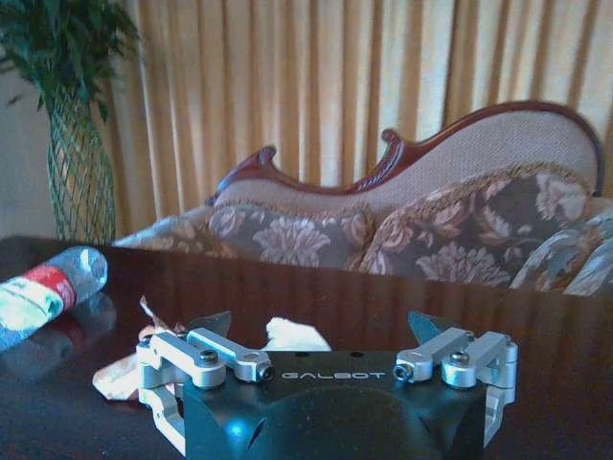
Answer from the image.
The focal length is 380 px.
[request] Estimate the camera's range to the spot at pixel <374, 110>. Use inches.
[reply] 82.0 inches
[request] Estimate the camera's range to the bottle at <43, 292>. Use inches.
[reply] 15.9 inches
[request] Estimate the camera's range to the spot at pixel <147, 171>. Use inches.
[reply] 101.8 inches
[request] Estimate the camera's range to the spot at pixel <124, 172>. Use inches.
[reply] 104.4 inches
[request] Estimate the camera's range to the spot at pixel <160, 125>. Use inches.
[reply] 97.1 inches
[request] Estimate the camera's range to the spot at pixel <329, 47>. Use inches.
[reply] 80.7 inches
